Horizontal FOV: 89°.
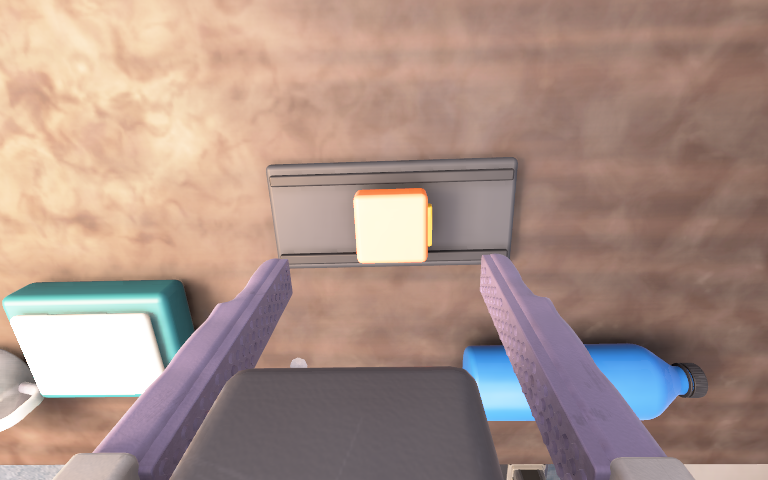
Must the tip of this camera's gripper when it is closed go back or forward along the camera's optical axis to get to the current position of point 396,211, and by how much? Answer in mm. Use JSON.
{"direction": "forward", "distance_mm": 145}

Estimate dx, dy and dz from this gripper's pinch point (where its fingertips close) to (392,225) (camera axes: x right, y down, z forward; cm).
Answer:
(0.7, -2.6, 15.0)

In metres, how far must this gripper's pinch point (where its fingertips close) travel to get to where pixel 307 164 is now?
0.20

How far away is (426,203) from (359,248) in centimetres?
6.7

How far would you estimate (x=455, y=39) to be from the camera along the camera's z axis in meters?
0.31

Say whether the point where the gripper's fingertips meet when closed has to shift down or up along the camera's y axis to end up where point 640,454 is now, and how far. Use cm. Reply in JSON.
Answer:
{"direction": "down", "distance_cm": 2.5}

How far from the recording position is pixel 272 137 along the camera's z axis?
13.49 inches

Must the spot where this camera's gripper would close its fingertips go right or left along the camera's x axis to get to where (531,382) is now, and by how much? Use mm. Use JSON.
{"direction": "right", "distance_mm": 38}

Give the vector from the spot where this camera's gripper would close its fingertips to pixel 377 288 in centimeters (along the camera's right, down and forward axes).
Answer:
(-0.7, 3.4, 22.4)

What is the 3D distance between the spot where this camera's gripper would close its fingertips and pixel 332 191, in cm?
19.3

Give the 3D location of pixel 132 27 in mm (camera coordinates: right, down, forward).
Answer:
(-202, -171, 315)

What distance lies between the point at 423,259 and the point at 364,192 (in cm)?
7.4

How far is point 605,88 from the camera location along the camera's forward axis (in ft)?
1.05

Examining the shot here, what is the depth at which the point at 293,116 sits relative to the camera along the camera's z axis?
1.102 ft

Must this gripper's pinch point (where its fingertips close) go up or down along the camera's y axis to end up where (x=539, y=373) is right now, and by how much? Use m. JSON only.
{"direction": "down", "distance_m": 0.019}

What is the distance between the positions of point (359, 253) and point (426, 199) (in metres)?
0.07

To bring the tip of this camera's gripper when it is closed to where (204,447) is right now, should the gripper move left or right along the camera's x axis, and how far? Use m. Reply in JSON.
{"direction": "left", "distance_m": 0.018}

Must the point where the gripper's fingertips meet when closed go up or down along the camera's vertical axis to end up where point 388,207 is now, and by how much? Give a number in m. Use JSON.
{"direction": "up", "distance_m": 0.041}

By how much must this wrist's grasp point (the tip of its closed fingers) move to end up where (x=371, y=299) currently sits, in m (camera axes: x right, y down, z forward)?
(-0.013, 0.046, 0.229)

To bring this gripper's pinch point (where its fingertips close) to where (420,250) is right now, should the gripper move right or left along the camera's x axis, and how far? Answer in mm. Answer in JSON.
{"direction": "right", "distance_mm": 30}
